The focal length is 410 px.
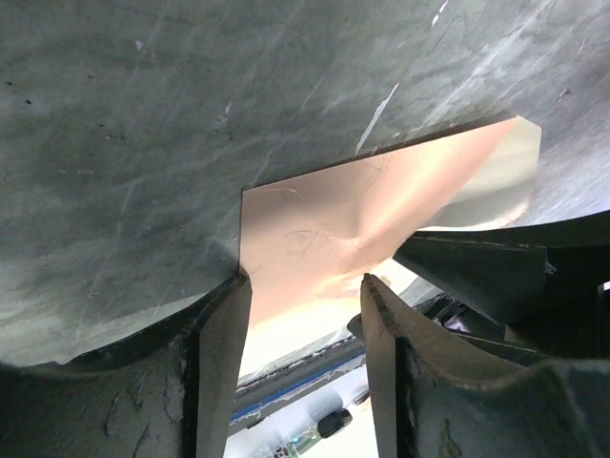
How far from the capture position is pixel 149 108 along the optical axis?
7.8 centimetres

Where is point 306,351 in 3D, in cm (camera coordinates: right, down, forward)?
(0.1, 8.6, 28.9)

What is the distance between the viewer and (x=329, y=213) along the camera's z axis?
0.145 m

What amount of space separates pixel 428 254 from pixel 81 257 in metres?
0.140

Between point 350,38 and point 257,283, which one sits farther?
point 257,283

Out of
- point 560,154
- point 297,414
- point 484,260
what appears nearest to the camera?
point 484,260

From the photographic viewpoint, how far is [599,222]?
15.6cm

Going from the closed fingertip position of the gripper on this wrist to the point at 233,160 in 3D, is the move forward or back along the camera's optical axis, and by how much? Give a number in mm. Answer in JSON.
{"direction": "back", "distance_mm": 48}

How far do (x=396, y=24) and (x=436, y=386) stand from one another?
80mm

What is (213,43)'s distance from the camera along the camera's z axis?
0.245 feet

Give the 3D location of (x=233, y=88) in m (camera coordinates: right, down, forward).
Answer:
(-0.014, -0.029, 0.085)

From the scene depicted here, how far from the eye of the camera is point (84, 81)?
0.224 ft

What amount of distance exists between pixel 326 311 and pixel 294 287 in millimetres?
55

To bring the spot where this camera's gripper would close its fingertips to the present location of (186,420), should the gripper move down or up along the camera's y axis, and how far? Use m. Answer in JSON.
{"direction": "down", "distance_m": 0.020}

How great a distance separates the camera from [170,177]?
0.310ft

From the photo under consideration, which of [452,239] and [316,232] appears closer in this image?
[316,232]

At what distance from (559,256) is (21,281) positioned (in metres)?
0.177

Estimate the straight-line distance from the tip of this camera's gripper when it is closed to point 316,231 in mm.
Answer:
18

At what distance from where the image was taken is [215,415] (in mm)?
105

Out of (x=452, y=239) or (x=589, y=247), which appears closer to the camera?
(x=589, y=247)

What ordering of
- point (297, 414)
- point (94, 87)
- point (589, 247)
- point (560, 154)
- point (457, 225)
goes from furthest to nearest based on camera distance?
1. point (297, 414)
2. point (560, 154)
3. point (457, 225)
4. point (589, 247)
5. point (94, 87)

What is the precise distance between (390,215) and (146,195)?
0.343ft

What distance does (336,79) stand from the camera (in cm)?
9.9

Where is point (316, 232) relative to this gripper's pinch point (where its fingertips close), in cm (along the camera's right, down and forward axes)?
(0.5, -1.7, 0.1)

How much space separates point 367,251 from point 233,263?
0.230 ft

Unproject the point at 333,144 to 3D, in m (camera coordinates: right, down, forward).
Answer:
(0.008, -0.024, 0.118)

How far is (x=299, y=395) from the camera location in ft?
1.238
